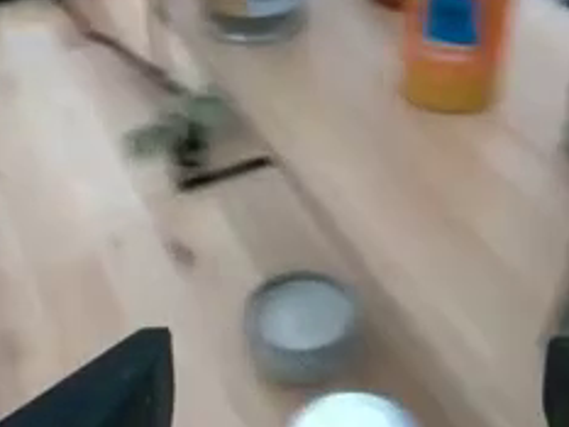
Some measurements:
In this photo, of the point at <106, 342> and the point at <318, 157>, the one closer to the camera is the point at <318, 157>.
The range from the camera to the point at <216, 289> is 0.482 m.
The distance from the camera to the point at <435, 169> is 0.332 m.
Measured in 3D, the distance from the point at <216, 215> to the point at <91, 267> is 0.089 m.
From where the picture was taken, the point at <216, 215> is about 0.532 m away.
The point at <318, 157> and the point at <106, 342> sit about 0.190 m from each other.
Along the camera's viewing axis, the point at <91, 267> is 0.499 m out.
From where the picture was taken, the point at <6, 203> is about 0.546 m away.
